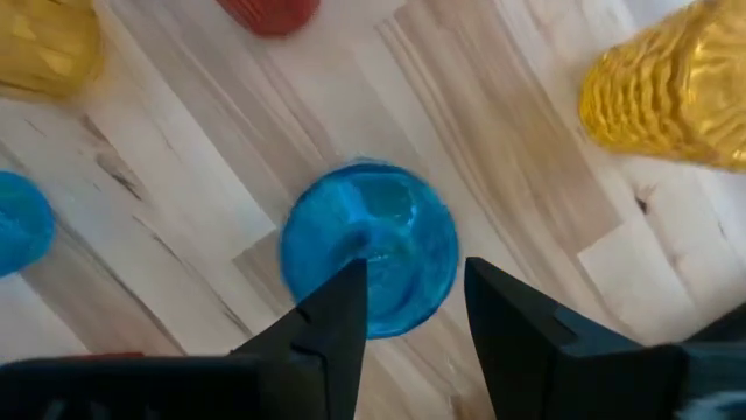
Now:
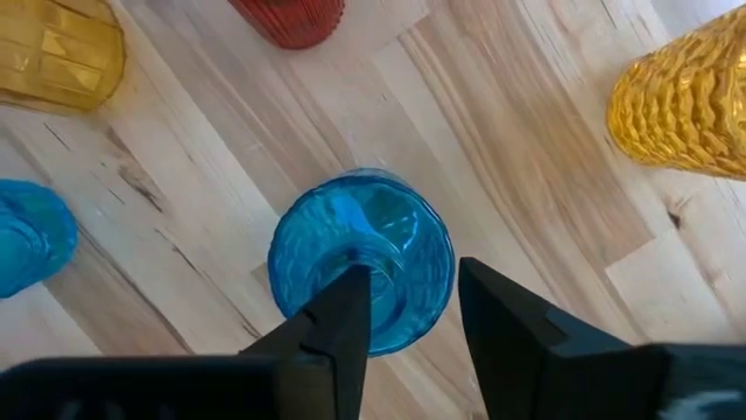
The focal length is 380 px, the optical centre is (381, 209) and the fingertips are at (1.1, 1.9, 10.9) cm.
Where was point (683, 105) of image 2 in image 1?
[645, 94]
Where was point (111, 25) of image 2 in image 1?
[84, 10]
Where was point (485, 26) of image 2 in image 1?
[461, 17]
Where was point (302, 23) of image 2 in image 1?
[278, 9]
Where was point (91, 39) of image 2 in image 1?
[63, 23]
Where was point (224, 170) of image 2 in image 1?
[203, 158]
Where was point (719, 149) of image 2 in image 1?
[677, 136]
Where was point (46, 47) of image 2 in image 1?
[16, 31]
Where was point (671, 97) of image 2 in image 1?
[635, 86]
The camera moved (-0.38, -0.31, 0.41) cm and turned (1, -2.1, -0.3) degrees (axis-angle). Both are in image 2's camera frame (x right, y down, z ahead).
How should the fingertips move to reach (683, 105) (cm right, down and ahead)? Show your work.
In image 1: (645, 94)
Lens distortion: small
Corrected for the turn = (645, 94) rotated by (-1, 2.1, 0.3) degrees = (665, 100)
Parallax in x = 665 - 683 = -18 px
Pixels from centre = 665 - 381 = 284 px
Depth = (focal length * move right - pixels from centre * move ahead) / parallax = (380 * (-0.38) - 284 * 0.41) / (-18) = (-144.4 - 116.44) / (-18) = -260.84 / (-18) = 14.5 cm
Right of the camera ≈ 11.7 cm
Down from the camera ≈ -4.0 cm
Offset = (right, down, depth) - fingertips = (11.7, -4.0, 14.5) - (1.1, 1.9, 10.9) = (10.6, -5.9, 3.6) cm
Between the fingers? no
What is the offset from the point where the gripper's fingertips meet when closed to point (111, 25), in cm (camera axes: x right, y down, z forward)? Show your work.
In image 1: (84, 10)
Lens distortion: small
Corrected for the turn = (84, 10) rotated by (-1, 2.1, 0.3) degrees = (109, 22)
Parallax in y = 22 - 25 = -3 px, too small to triangulate
Depth by eye ≈ 17.9 cm
Right of the camera ≈ -12.9 cm
Down from the camera ≈ -8.8 cm
Offset = (right, down, depth) - fingertips = (-12.9, -8.8, 17.9) - (1.1, 1.9, 10.9) = (-14.0, -10.7, 7.0) cm
Between the fingers? no
